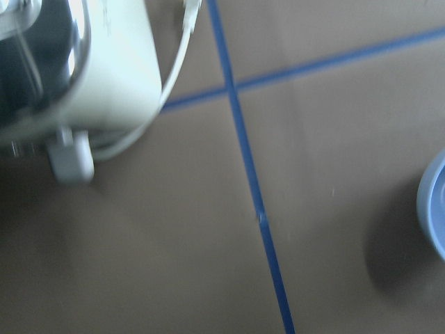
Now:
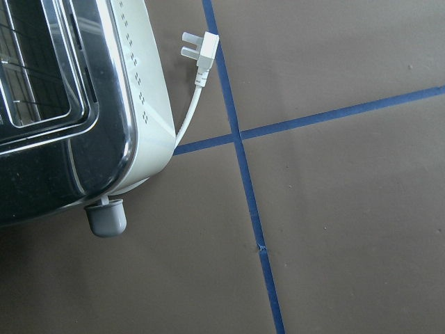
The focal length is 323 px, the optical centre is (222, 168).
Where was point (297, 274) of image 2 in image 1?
[304, 244]
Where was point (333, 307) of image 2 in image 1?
[346, 281]
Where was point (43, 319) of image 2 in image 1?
[23, 299]
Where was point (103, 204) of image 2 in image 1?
[64, 140]
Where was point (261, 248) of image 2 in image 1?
[261, 216]
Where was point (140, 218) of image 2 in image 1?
[126, 185]
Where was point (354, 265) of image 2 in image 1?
[368, 233]
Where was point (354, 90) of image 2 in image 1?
[362, 31]
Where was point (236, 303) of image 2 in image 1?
[234, 278]
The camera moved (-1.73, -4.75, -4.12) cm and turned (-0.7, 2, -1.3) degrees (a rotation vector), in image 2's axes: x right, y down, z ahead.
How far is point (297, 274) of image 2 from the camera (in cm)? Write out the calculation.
Match in image 1: (304, 244)
Lens distortion: small
Without the rotation = (304, 244) rotated by (0.7, -2, 1.3) degrees = (290, 241)
Disparity in y = 241 − 274 = -33 px
Pixels from centre = 241 − 168 = 73 px
Depth = (focal length × move down − pixels from centre × move ahead) ÷ disparity = (323 × (-4.75) − 73 × (-4.12)) ÷ (-33) = (-1534.25 − (-300.76)) ÷ (-33) = -1233.49 ÷ (-33) = 37.4 cm
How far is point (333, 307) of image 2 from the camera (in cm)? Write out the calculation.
Match in image 1: (346, 281)
Lens distortion: small
Without the rotation = (346, 281) rotated by (0.7, -2, 1.3) degrees = (330, 278)
Disparity in y = 278 − 307 = -29 px
Pixels from centre = 278 − 168 = 110 px
Depth = (focal length × move down − pixels from centre × move ahead) ÷ disparity = (323 × (-4.75) − 110 × (-4.12)) ÷ (-29) = (-1534.25 − (-453.2)) ÷ (-29) = -1081.05 ÷ (-29) = 37.3 cm
